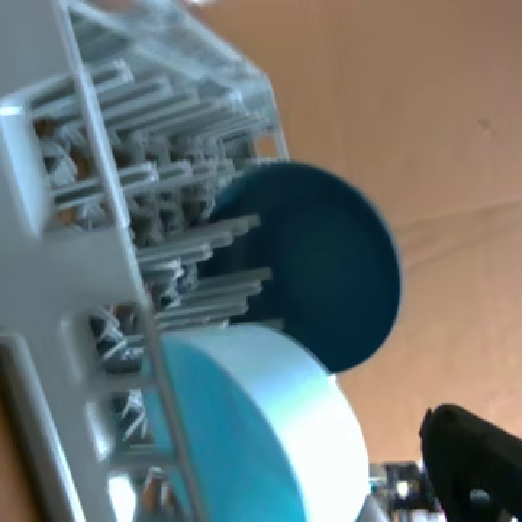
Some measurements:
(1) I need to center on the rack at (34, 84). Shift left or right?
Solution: left
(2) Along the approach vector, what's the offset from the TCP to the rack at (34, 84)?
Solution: ~0.136 metres
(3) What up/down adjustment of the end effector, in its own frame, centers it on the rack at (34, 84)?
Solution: 0.053 metres up
